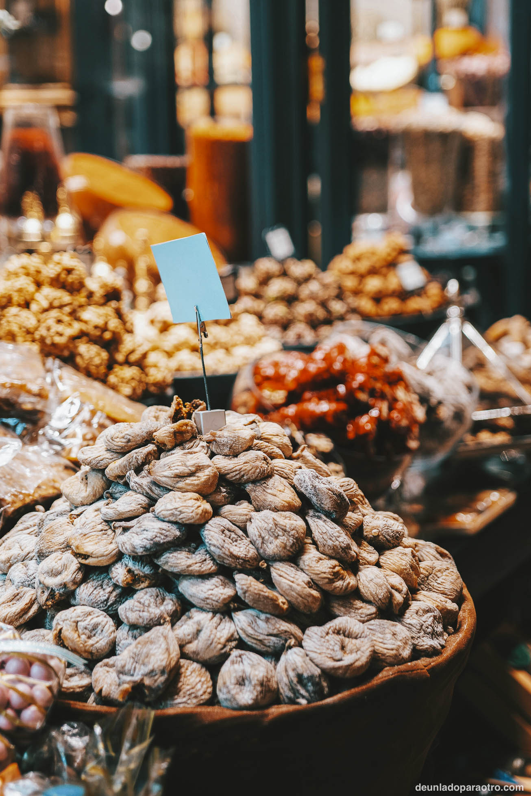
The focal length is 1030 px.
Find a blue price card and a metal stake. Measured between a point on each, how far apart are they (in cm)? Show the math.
Blue price card: pixel (191, 278), depth ≈ 67.8 cm
Metal stake: pixel (201, 337), depth ≈ 67.9 cm
Offset across the image ≈ 3.9 cm
Depth offset = 67.9 − 67.8 = 0.1 cm
Total distance = √(offset across the image² + depth offset²) = √(3.9² + 0.1²) = 3.9 cm
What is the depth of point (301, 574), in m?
0.592
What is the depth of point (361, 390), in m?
0.875
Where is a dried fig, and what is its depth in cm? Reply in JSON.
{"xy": [149, 663], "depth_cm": 56.2}
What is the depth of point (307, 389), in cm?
89.0
